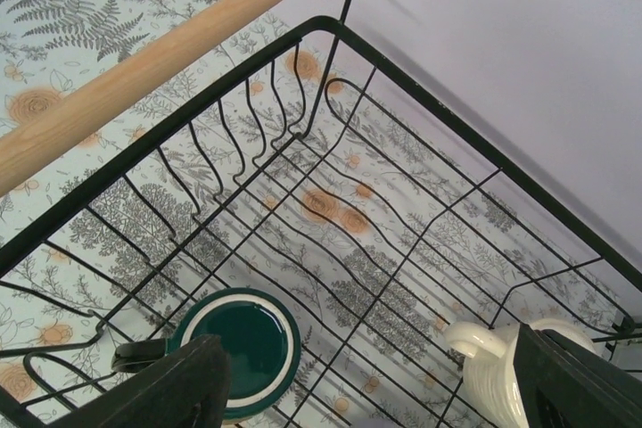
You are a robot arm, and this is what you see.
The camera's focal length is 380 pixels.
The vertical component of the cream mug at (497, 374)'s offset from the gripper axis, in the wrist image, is 190 mm down.
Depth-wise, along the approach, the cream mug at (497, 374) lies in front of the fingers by 168 mm.
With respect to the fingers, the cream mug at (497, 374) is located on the right.
